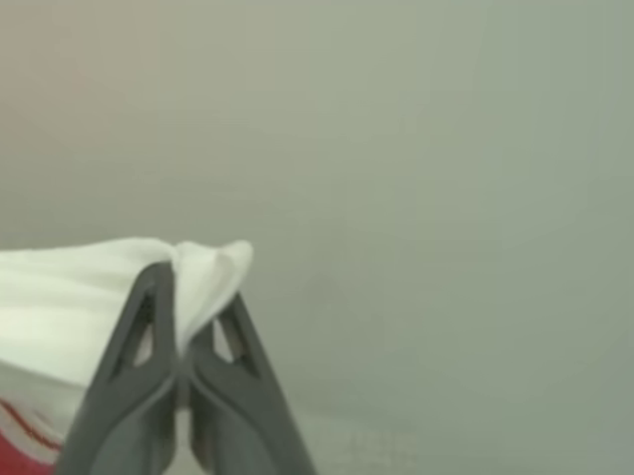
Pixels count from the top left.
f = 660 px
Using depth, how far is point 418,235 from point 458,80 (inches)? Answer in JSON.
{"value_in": 5.2}
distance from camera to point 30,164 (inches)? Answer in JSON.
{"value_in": 20.6}
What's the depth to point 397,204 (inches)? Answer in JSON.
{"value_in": 22.5}
